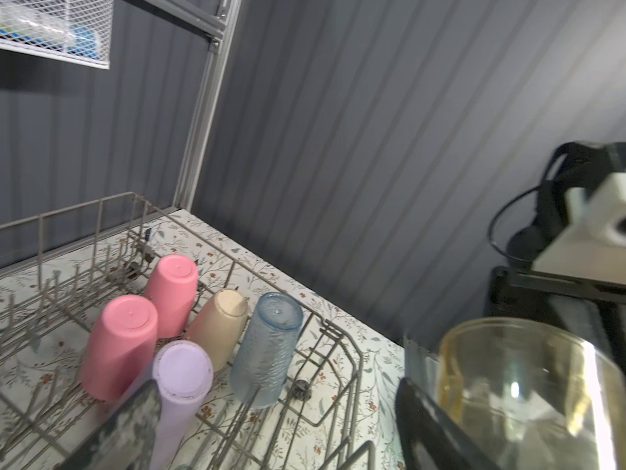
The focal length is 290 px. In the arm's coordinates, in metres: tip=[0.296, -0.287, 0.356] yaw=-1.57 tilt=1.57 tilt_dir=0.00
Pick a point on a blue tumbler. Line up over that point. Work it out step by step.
Blue tumbler: at (261, 364)
Going straight down, the gripper lands: below the image
Error right in the image ≈ 0.059 m
Error up in the image ≈ 0.205 m
Image right, in the arm's axes = (cos(yaw), sin(yaw)) = (cos(-1.57), sin(-1.57)) = (0.001, -1.000)
Image up, in the arm's axes = (-sin(yaw), cos(yaw)) = (1.000, 0.001)
Move = error right × image right + error up × image up = 0.059 × (0.001, -1.000) + 0.205 × (1.000, 0.001) = (0.205, -0.059) m
New position = tip + move = (0.296, -0.287) + (0.205, -0.059) = (0.501, -0.346) m
Distance to move = √(0.205² + (-0.059)²) = 0.213 m
Lined up already (within 0.02 m)? 0.213 ≥ 0.02, so no
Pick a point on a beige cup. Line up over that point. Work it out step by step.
Beige cup: at (216, 329)
Going straight down, the gripper lands: below the image
Error right in the image ≈ -0.010 m
Error up in the image ≈ 0.233 m
Image right, in the arm's axes = (cos(yaw), sin(yaw)) = (cos(-1.57), sin(-1.57)) = (0.001, -1.000)
Image up, in the arm's axes = (-sin(yaw), cos(yaw)) = (1.000, 0.001)
Move = error right × image right + error up × image up = -0.010 × (0.001, -1.000) + 0.233 × (1.000, 0.001) = (0.233, 0.010) m
New position = tip + move = (0.296, -0.287) + (0.233, 0.010) = (0.529, -0.277) m
Distance to move = √(0.233² + 0.010²) = 0.233 m
Lined up already (within 0.02 m)? 0.233 ≥ 0.02, so no
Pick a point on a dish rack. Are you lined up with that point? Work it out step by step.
Dish rack: at (247, 442)
Going straight down, the gripper lands: below the image
Error right in the image ≈ 0.075 m
Error up in the image ≈ 0.176 m
Image right, in the arm's axes = (cos(yaw), sin(yaw)) = (cos(-1.57), sin(-1.57)) = (0.001, -1.000)
Image up, in the arm's axes = (-sin(yaw), cos(yaw)) = (1.000, 0.001)
Move = error right × image right + error up × image up = 0.075 × (0.001, -1.000) + 0.176 × (1.000, 0.001) = (0.176, -0.075) m
New position = tip + move = (0.296, -0.287) + (0.176, -0.075) = (0.472, -0.362) m
Distance to move = √(0.176² + (-0.075)²) = 0.191 m
Lined up (within 0.02 m)? 0.191 ≥ 0.02, so no
